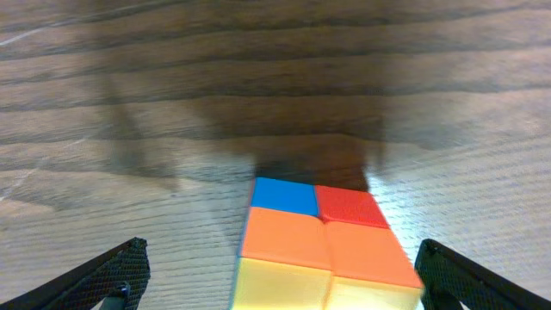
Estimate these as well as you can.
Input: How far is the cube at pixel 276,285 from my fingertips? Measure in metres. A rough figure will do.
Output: 0.02
